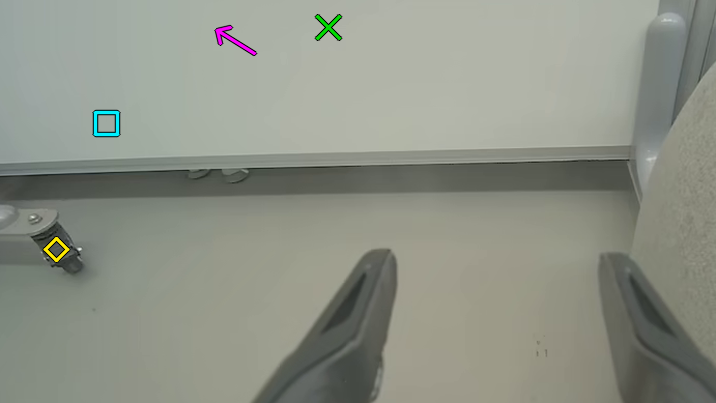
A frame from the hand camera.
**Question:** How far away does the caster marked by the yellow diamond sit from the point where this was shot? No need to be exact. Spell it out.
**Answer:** Seven hundred five millimetres

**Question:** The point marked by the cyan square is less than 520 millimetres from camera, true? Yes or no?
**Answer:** No

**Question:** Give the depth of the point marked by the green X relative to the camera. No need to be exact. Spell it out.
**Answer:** Five hundred eighty-three millimetres

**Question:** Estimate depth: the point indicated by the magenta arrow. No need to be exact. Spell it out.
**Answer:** Six hundred twenty-two millimetres

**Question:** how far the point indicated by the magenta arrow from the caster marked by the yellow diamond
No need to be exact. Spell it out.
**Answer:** Three hundred thirty-five millimetres

